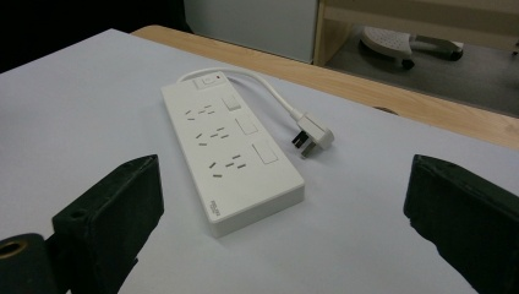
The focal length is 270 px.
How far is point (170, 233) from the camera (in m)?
0.22
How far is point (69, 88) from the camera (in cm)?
39.3
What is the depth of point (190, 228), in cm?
22.5
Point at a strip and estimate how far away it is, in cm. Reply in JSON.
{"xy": [229, 147], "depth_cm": 25.7}
